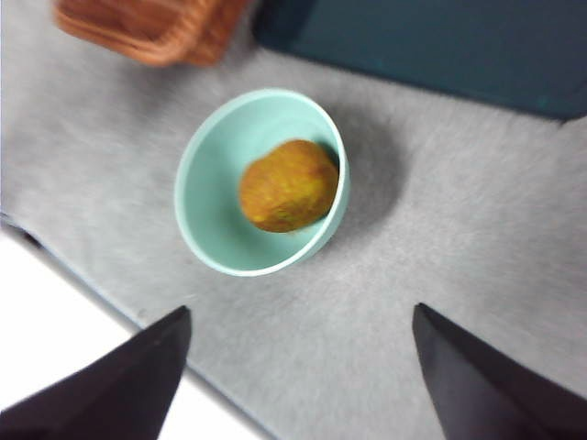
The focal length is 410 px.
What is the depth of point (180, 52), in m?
0.31
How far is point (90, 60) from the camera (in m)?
0.44
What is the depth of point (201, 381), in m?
0.31
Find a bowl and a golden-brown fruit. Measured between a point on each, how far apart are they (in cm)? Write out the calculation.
Bowl: at (260, 119), depth ≈ 28.7 cm
Golden-brown fruit: at (288, 187), depth ≈ 25.9 cm
Difference in the image plane ≈ 5.3 cm
Depth difference = 28.7 − 25.9 = 2.8 cm
Distance = √(difference in the image plane² + depth difference²) = √(5.3² + 2.8²) = 6.0 cm
